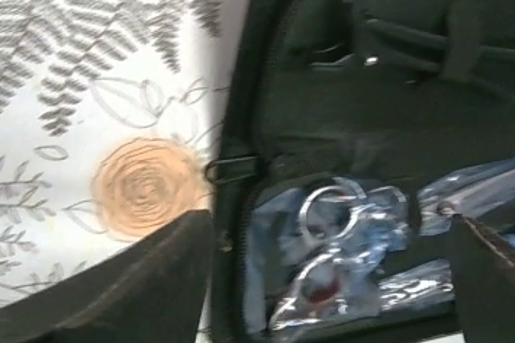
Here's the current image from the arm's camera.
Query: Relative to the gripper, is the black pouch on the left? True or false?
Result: False
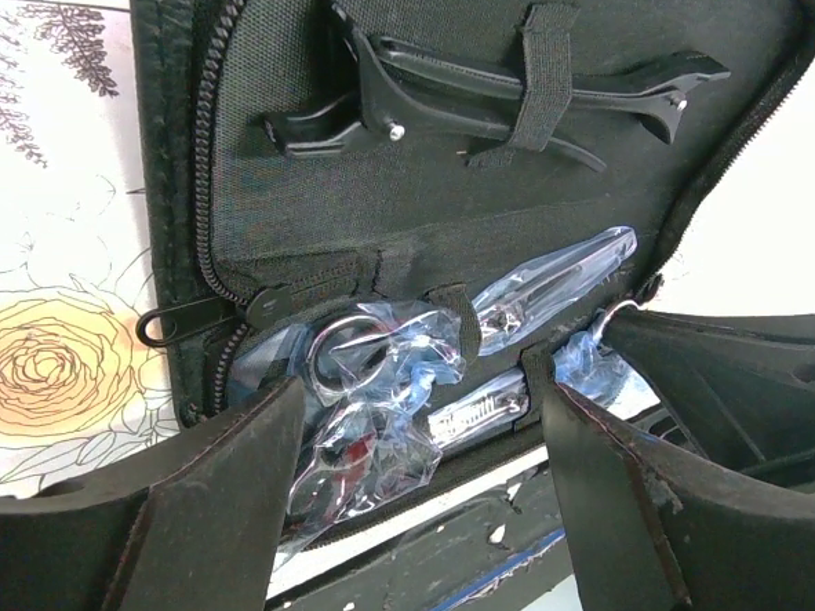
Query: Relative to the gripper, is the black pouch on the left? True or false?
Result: True
